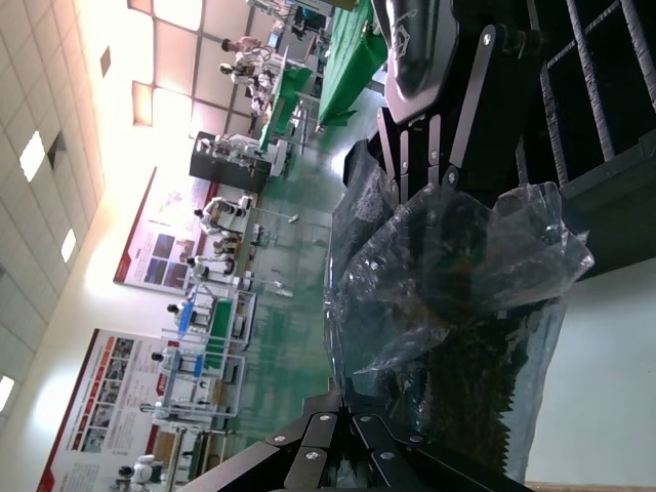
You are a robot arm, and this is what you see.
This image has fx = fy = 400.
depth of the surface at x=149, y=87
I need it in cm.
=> 778.0
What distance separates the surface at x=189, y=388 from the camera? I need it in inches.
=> 250.7
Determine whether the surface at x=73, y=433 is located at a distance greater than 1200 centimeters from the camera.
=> no
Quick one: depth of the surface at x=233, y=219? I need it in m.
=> 6.809
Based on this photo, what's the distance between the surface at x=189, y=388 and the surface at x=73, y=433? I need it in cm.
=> 181.8
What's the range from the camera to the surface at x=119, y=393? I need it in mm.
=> 6464
